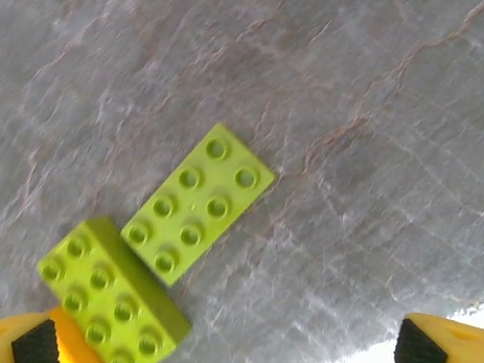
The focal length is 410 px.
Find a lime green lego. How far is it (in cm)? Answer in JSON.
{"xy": [216, 182], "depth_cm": 16.2}
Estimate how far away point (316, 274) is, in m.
0.163
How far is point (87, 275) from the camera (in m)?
0.167
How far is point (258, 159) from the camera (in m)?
0.166
